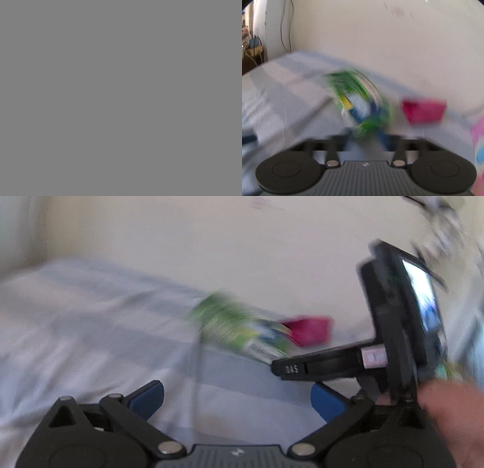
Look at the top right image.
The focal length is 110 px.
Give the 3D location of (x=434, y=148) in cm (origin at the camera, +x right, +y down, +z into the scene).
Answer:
(5.3, 3.5, 7.2)

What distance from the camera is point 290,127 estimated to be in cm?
15.5

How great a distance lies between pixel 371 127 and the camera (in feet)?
0.43

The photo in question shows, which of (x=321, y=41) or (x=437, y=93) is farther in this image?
(x=321, y=41)

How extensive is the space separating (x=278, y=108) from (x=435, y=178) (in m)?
0.25

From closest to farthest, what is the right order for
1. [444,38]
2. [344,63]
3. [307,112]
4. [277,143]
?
1. [277,143]
2. [307,112]
3. [444,38]
4. [344,63]

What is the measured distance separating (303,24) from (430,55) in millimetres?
533

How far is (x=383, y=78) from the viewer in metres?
0.34

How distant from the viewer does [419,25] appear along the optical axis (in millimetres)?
223

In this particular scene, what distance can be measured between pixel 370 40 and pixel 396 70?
5.04 inches

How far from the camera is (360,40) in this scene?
1.068ft

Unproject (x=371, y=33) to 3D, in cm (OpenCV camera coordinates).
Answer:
(1.6, -21.7, 29.7)

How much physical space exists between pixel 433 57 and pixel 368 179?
33.0 cm

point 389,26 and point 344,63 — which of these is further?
point 344,63

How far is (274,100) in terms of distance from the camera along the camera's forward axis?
185 millimetres

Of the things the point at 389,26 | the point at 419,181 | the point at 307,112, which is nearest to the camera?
the point at 419,181

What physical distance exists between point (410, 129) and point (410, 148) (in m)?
0.14

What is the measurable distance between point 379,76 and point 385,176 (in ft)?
1.06

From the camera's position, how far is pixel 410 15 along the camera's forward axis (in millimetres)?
215

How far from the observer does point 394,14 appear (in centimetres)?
23.3

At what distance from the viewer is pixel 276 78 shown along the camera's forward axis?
0.24 meters

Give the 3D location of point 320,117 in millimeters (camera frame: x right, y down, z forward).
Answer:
(-79, 25, 185)
